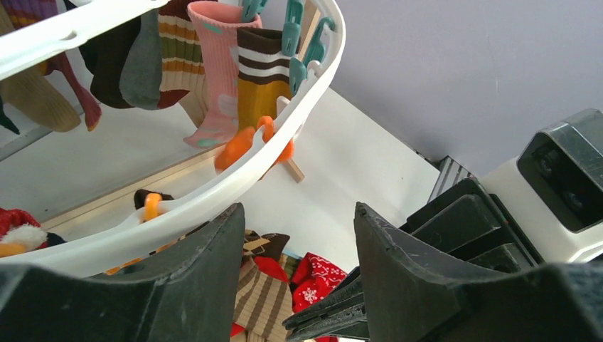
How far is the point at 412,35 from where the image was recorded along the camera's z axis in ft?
2.265

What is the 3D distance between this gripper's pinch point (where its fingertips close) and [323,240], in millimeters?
502

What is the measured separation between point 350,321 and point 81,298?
142 millimetres

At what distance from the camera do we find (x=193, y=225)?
0.123 meters

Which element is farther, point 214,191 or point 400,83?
point 400,83

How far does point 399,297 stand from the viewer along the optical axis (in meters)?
0.078

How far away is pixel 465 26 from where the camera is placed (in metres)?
0.621

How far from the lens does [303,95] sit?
16.5cm

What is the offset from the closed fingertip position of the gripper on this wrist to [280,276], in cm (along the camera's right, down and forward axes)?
(-3.3, 14.0, 31.7)

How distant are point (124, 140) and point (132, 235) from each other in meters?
0.579

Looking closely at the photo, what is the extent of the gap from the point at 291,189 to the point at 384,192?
0.776ft

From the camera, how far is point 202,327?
0.274 feet

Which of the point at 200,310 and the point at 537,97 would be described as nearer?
the point at 200,310

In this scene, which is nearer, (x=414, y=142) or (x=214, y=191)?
(x=214, y=191)

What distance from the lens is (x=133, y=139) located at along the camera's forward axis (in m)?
0.607

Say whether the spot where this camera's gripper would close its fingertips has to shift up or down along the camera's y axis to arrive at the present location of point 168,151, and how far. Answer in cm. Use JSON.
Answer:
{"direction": "up", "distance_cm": 6.0}

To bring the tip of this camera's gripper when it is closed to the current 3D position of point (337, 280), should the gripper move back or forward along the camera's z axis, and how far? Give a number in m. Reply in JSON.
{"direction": "forward", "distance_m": 0.349}

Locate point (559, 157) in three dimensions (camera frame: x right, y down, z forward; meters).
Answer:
(0.108, -0.006, 0.128)

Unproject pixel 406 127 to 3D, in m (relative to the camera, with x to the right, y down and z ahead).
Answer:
(0.296, -0.127, 0.872)

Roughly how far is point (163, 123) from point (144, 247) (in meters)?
0.594

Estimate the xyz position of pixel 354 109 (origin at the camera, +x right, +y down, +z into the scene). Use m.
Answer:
(0.142, -0.174, 0.845)

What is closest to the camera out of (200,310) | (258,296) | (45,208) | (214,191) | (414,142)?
(200,310)

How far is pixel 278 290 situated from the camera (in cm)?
44.0

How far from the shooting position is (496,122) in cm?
72.1

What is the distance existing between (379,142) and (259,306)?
1.781 feet

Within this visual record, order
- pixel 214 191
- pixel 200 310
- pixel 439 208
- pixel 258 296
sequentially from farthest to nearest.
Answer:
1. pixel 258 296
2. pixel 439 208
3. pixel 214 191
4. pixel 200 310

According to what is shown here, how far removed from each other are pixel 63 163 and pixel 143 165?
130 millimetres
